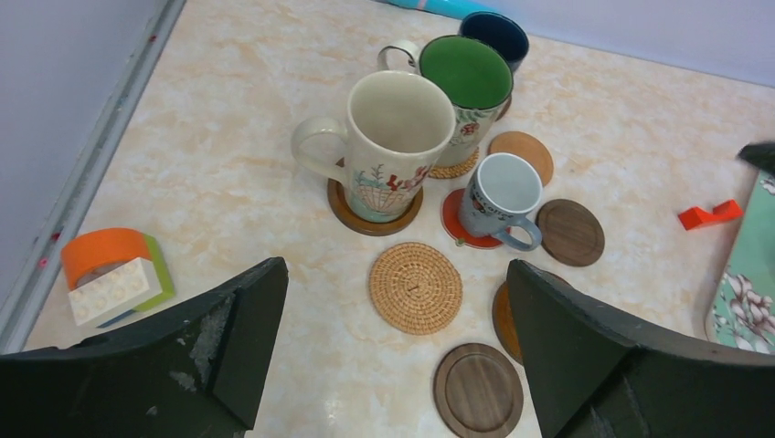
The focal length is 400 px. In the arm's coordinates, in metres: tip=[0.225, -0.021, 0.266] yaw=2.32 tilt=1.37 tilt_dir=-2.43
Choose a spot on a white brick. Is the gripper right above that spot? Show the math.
White brick: at (115, 293)
Going straight down, the gripper lands at: (344, 367)
Offset right in the picture ≈ -0.196 m
Offset up in the picture ≈ 0.046 m
Picture right, in the arm's axes = (cos(yaw), sin(yaw)) = (cos(2.32), sin(2.32)) = (-0.681, 0.732)
Picture up, in the arm's axes = (-sin(yaw), cos(yaw)) = (-0.732, -0.681)
Move = offset right × picture right + offset up × picture up = -0.196 × (-0.681, 0.732) + 0.046 × (-0.732, -0.681) = (0.100, -0.175) m
Target = tip + move = (0.225, -0.021) + (0.100, -0.175) = (0.325, -0.196) m
Length of the move = √(0.100² + (-0.175)²) = 0.202 m
Lined up (within 0.02 m)? 0.202 ≥ 0.02, so no
